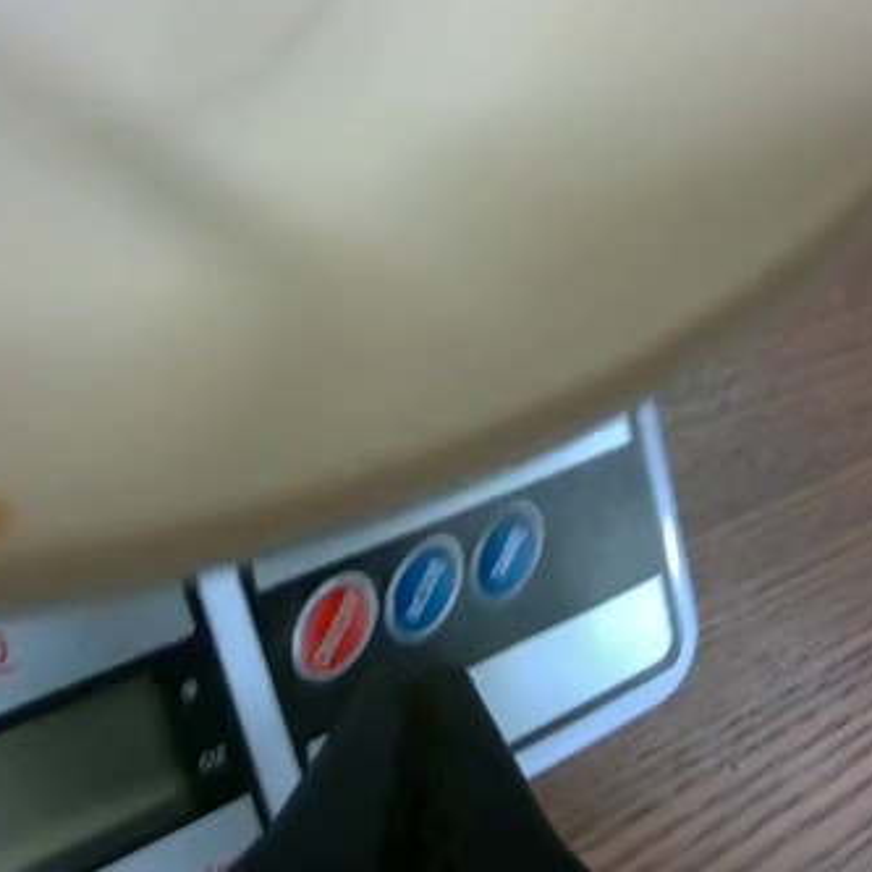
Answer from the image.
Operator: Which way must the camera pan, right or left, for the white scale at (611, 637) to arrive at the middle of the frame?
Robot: right
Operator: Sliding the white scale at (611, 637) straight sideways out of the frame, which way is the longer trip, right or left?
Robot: left
